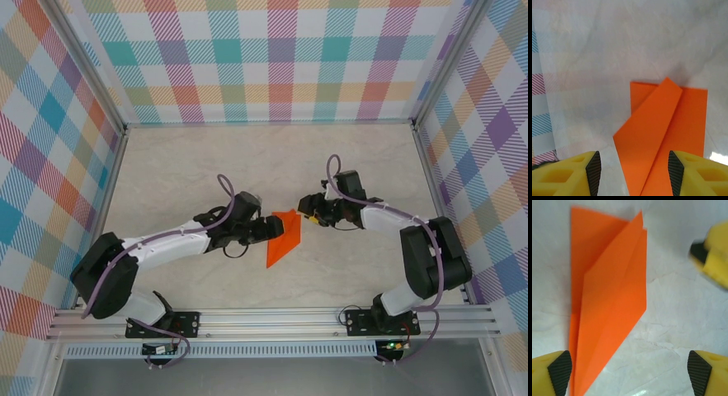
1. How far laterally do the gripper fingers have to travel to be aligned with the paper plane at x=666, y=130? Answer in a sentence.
It's 34 mm to the right.
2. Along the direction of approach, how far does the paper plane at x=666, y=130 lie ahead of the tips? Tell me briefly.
66 mm more.
